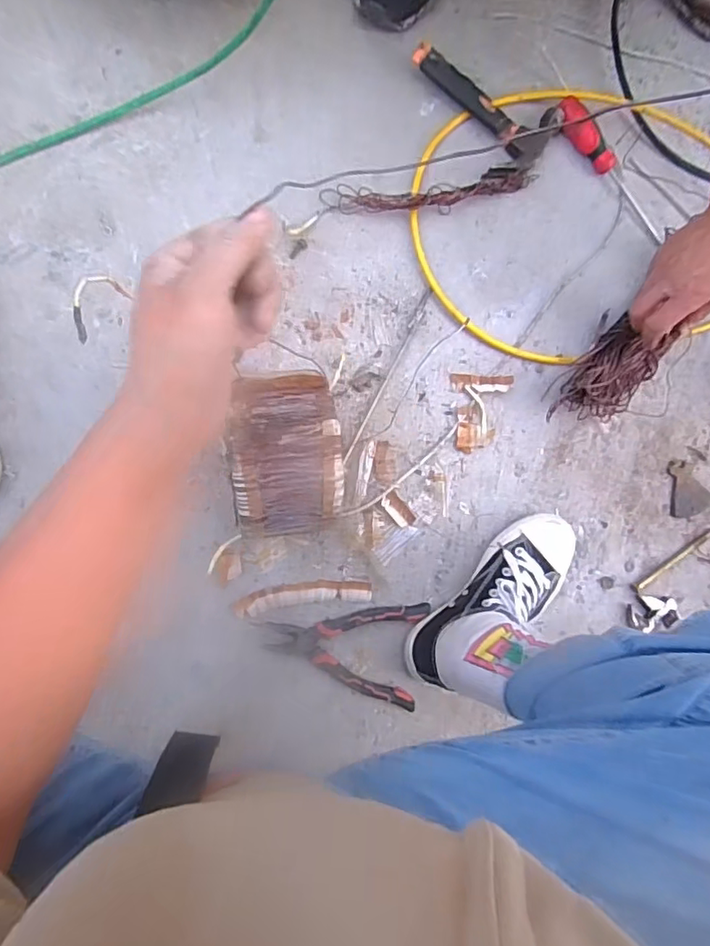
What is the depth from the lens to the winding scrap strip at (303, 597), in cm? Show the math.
Opposite edges: (233, 605), (372, 588)
Real span parallel to the image plane ≈ 16.3 cm
Apparent span = √((372 - 233)² + (605 - 588)²) = 140 px
Focal length ≈ 550 px
Distance = focal length · real span / apparent span = 550 · 16.3 / 140 = 64.0 cm
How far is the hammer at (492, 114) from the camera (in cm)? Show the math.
Opposite edges: (412, 61), (554, 130)
Real span parallel to the image plane ≈ 19.9 cm
Apparent span = √((554 - 412)² + (130 - 61)²) = 158 px
Distance = focal length · real span / apparent span = 550 · 19.9 / 158 = 69.3 cm
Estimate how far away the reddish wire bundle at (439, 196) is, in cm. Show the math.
Opposite edges: (322, 202), (531, 178)
Real span parallel to the image plane ≈ 25.8 cm
Apparent span = √((531 - 322)² + (202 - 178)²) = 210 px
Distance = focal length · real span / apparent span = 550 · 25.8 / 210 = 67.6 cm
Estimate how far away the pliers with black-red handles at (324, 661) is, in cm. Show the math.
Opposite edges: (267, 622), (419, 620)
Real span parallel to the image plane ≈ 17.6 cm
Apparent span = √((419 - 267)² + (622 - 620)²) = 152 px
Distance = focal length · real span / apparent span = 550 · 17.6 / 152 = 63.7 cm
